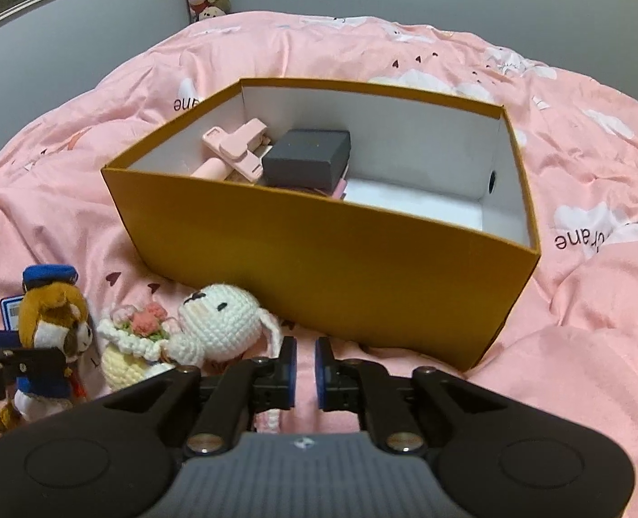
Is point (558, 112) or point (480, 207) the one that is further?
point (558, 112)

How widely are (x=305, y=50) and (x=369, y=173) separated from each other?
0.248 meters

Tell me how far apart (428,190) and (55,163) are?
41.8 cm

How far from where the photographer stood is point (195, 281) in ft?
0.847

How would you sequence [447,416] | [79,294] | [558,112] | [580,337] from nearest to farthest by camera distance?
[447,416] → [580,337] → [79,294] → [558,112]

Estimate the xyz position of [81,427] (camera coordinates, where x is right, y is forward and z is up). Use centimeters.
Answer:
(-4.8, 5.0, -3.4)

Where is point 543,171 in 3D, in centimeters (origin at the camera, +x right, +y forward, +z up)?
(29.1, 35.8, 11.3)

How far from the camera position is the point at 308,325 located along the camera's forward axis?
23.8 cm

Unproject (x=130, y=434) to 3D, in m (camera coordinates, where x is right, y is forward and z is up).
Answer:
(-0.037, 0.053, -0.034)

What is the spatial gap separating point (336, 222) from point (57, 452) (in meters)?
0.148

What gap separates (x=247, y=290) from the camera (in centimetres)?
23.7

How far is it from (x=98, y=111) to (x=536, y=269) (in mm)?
599

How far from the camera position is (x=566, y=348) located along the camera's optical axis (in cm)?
16.1

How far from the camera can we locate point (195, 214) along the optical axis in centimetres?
20.4

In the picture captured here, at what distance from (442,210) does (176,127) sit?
0.273 meters

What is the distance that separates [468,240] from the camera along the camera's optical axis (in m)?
0.143

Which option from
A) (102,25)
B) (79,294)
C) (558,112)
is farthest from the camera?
(102,25)

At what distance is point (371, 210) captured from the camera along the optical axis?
155 millimetres

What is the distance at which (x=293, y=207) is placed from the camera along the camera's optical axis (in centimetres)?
17.1

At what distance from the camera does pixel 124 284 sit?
248 millimetres

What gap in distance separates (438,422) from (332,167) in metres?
0.272

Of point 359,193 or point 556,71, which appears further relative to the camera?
point 556,71

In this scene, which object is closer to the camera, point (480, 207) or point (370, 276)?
point (370, 276)
